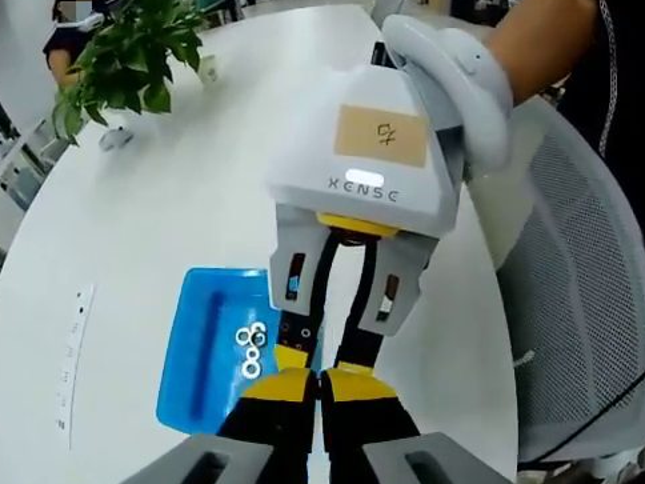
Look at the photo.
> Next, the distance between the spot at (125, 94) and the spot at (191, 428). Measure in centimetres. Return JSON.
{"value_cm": 54.7}
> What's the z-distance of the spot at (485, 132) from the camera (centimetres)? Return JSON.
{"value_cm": 6.7}
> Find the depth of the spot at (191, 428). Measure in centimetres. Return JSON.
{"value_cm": 19.2}
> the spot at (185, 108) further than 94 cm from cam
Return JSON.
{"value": false}
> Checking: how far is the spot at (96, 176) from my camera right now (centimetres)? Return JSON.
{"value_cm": 51.1}
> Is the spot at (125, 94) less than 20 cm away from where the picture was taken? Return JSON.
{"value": false}
